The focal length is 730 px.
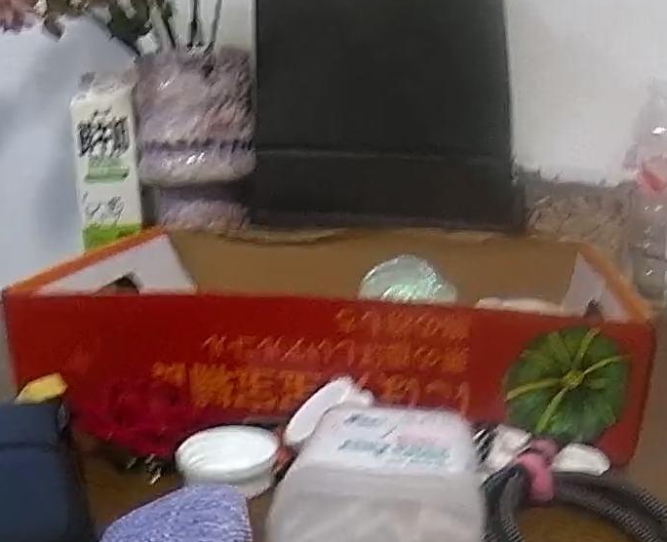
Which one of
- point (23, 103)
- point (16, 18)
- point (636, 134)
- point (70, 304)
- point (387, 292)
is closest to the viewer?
point (70, 304)

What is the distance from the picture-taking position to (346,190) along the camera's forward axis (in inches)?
28.50

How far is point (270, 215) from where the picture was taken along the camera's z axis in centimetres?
75.0

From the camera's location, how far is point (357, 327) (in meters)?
0.329

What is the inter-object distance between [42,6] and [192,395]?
55.0 centimetres

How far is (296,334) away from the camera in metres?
0.336

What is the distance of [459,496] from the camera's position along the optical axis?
0.693 feet

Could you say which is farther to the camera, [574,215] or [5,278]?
[5,278]

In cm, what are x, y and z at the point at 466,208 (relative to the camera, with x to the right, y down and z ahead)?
(12.7, -6.4, 69.2)

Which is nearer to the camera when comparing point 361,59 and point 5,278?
point 361,59

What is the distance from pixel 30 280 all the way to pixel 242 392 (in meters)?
0.143

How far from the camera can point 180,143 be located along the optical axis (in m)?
0.748

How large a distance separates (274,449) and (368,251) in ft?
0.918

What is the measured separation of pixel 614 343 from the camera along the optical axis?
31.0cm

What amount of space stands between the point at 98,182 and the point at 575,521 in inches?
26.74

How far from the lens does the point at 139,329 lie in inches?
13.71

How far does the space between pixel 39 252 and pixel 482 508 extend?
89.3cm

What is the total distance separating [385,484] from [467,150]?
0.515 meters

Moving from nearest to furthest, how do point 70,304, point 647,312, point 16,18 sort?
point 647,312
point 70,304
point 16,18

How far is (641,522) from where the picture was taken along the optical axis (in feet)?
0.854

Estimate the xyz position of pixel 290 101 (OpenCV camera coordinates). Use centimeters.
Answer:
(-3.8, -17.3, 72.5)

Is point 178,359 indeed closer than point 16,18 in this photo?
Yes

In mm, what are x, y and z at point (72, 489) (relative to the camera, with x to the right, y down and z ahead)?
(-95, 78, 243)
